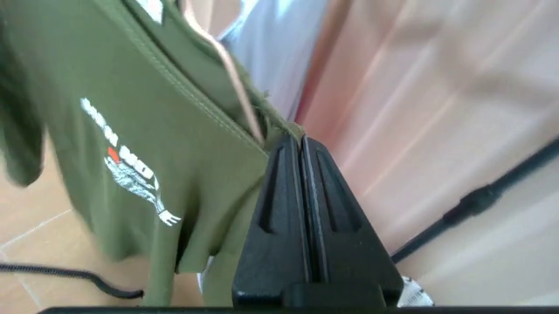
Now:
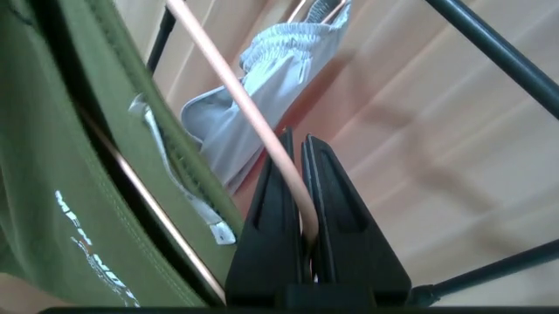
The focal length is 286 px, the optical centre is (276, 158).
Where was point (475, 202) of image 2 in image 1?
[538, 99]
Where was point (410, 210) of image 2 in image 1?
[463, 129]
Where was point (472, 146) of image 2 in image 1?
[521, 34]
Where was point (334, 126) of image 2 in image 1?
[361, 60]
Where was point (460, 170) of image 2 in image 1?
[511, 66]
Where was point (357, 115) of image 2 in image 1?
[382, 41]
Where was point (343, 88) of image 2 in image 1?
[361, 17]
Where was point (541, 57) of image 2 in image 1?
out of view
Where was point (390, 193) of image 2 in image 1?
[437, 115]
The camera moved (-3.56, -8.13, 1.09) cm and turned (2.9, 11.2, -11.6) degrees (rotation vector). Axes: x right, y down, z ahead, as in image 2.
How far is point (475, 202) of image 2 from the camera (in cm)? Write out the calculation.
Match in image 1: (538, 99)
Lens distortion: too large to triangulate
Depth ≈ 56.7 cm
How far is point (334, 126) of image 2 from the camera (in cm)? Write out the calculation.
Match in image 1: (361, 60)
Lens distortion: small
Corrected for the turn = (361, 60) rotated by (-2.9, -11.2, 11.6) degrees = (318, 92)
Disparity in y = 92 − 126 = -34 px
Pixels from centre = 92 − 158 = -66 px
Depth = (focal length × move down − pixels from centre × move ahead) / disparity = (286 × (-8.13) − (-66) × 1.09) / (-34) = (-2325.18 − (-71.94)) / (-34) = -2253.24 / (-34) = 66.3 cm
